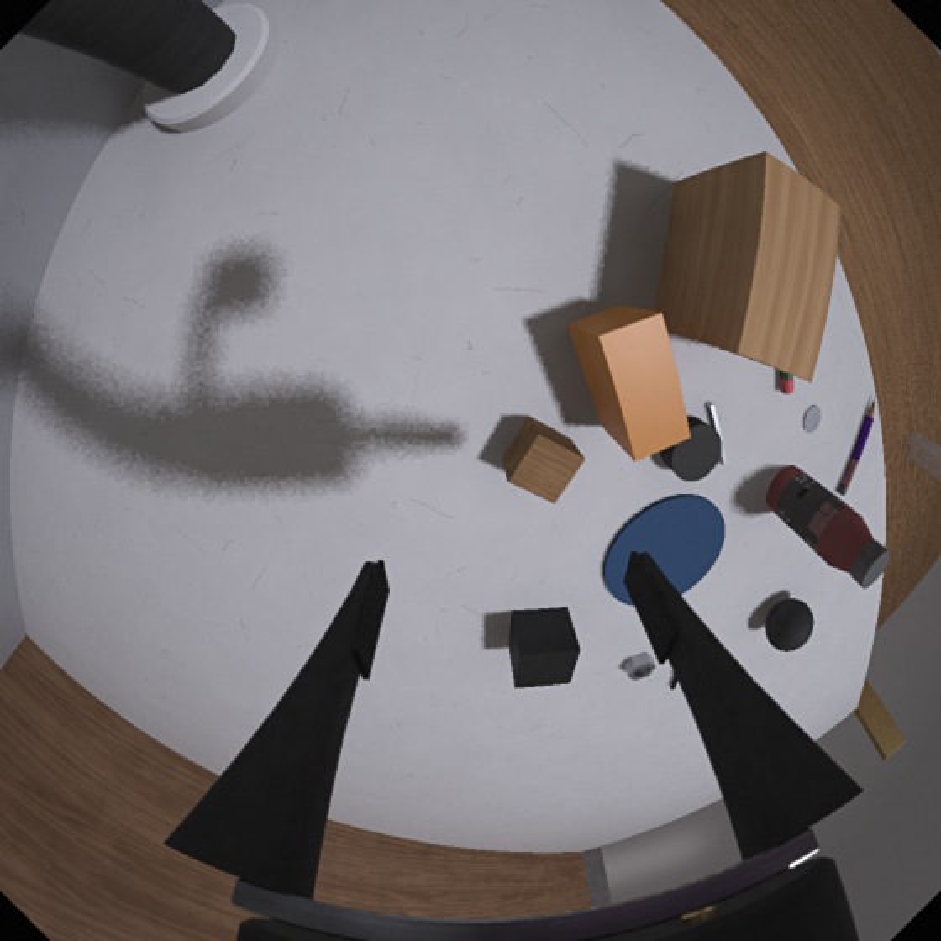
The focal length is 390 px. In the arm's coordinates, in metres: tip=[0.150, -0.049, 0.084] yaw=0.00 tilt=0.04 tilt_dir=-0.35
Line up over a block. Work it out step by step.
Block: at (541, 459)
Spot straight below the gripper: (485, 438)
Offset right in the picture ~ 0.026 m
Offset up in the picture ~ 0.000 m
Picture right, in the arm's axes = (cos(yaw), sin(yaw)) = (cos(0.00), sin(0.00)) = (1.000, 0.000)
Picture up, in the arm's axes = (-sin(yaw), cos(yaw)) = (0.000, 1.000)
Move = offset right * picture right + offset up * picture up = 0.026 * (1.000, 0.000) + 0.000 * (0.000, 1.000) = (0.026, 0.000) m
Target = tip + move = (0.150, -0.049) + (0.026, 0.000) = (0.176, -0.049) m
Distance to move = sqrt(0.026**2 + 0.000**2) = 0.026 m
Lined up before the move (within 0.02 m)? 0.026 >= 0.02, so no
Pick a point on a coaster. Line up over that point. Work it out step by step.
Coaster: at (672, 541)
Spot straight below the gripper: (485, 438)
Offset right in the picture ~ 0.137 m
Offset up in the picture ~ -0.083 m
Picture right, in the arm's axes = (cos(yaw), sin(yaw)) = (cos(0.00), sin(0.00)) = (1.000, 0.000)
Picture up, in the arm's axes = (-sin(yaw), cos(yaw)) = (0.000, 1.000)
Move = offset right * picture right + offset up * picture up = 0.137 * (1.000, 0.000) + (-0.083) * (0.000, 1.000) = (0.137, -0.083) m
Target = tip + move = (0.150, -0.049) + (0.137, -0.083) = (0.287, -0.132) m
Distance to move = sqrt(0.137**2 + (-0.083)**2) = 0.160 m
Lined up before the move (within 0.02 m)? 0.160 >= 0.02, so no
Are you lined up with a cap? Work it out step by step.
Cap: at (694, 452)
Spot straight below the gripper: (485, 438)
Offset right in the picture ~ 0.126 m
Offset up in the picture ~ -0.005 m
Picture right, in the arm's axes = (cos(yaw), sin(yaw)) = (cos(0.00), sin(0.00)) = (1.000, 0.000)
Picture up, in the arm's axes = (-sin(yaw), cos(yaw)) = (0.000, 1.000)
Move = offset right * picture right + offset up * picture up = 0.126 * (1.000, 0.000) + (-0.005) * (0.000, 1.000) = (0.126, -0.005) m
Target = tip + move = (0.150, -0.049) + (0.126, -0.005) = (0.276, -0.054) m
Distance to move = sqrt(0.126**2 + (-0.005)**2) = 0.126 m
Lined up (within 0.02 m)? 0.126 >= 0.02, so no
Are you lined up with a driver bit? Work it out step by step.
Driver bit: at (714, 422)
Spot straight below the gripper: (485, 438)
Offset right in the picture ~ 0.148 m
Offset up in the picture ~ 0.009 m
Picture right, in the arm's axes = (cos(yaw), sin(yaw)) = (cos(0.00), sin(0.00)) = (1.000, 0.000)
Picture up, in the arm's axes = (-sin(yaw), cos(yaw)) = (0.000, 1.000)
Move = offset right * picture right + offset up * picture up = 0.148 * (1.000, 0.000) + 0.009 * (0.000, 1.000) = (0.148, 0.009) m
Target = tip + move = (0.150, -0.049) + (0.148, 0.009) = (0.298, -0.040) m
Distance to move = sqrt(0.148**2 + 0.009**2) = 0.148 m
Lined up (within 0.02 m)? 0.148 >= 0.02, so no
